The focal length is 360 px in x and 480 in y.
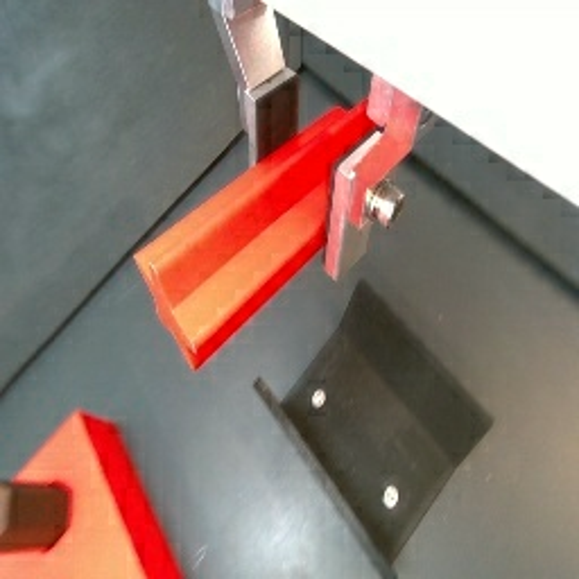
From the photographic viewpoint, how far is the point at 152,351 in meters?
0.35

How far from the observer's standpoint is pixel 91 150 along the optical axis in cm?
35.5

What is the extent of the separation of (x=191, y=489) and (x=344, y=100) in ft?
1.10

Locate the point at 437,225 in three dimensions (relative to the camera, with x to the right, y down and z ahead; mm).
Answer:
(144, -47, 328)

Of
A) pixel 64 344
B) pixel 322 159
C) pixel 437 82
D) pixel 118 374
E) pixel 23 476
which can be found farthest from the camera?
pixel 64 344

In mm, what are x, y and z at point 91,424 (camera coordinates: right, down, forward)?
(-160, 83, 295)

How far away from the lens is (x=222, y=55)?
15.10 inches

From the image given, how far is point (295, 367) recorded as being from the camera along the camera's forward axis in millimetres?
313

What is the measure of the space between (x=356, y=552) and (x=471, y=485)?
93mm

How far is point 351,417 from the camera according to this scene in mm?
283

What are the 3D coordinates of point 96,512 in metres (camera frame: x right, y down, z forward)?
(-0.137, 0.121, 0.257)

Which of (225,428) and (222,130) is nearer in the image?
(225,428)

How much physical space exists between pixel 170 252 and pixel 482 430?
23.0 cm

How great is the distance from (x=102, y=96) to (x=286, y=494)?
1.085ft

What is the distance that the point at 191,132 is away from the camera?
0.39m

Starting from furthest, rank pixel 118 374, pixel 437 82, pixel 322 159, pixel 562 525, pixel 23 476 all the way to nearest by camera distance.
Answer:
pixel 118 374 > pixel 23 476 > pixel 562 525 > pixel 322 159 > pixel 437 82

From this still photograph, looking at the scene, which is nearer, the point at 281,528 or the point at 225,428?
the point at 281,528

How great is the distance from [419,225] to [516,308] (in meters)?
0.10

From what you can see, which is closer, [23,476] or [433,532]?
[433,532]

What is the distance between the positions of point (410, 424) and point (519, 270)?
140 mm

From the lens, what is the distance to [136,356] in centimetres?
34.9

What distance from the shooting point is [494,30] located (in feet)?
0.20

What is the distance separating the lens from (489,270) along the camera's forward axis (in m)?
0.30
